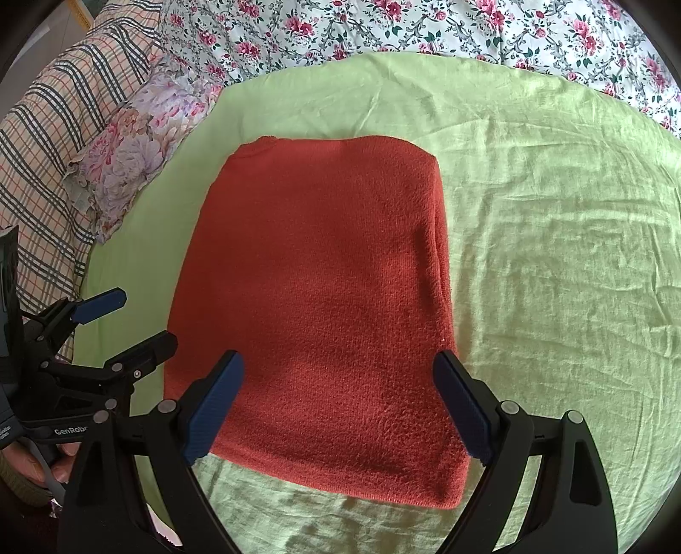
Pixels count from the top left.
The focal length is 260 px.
| depth reading for pixel x=548, y=379 (meters) | 0.122 |
| farther from camera (pixel x=171, y=217 vs pixel x=353, y=108) | pixel x=171, y=217 |
| pixel x=247, y=275 camera range (meters) | 0.188 |
| front-most of pixel x=513, y=102, pixel x=464, y=459 | pixel x=464, y=459 |
| true distance pixel x=247, y=275 to pixel x=171, y=217 (meters) | 0.262 |
| depth of pixel x=240, y=322 (meters) | 0.175 |
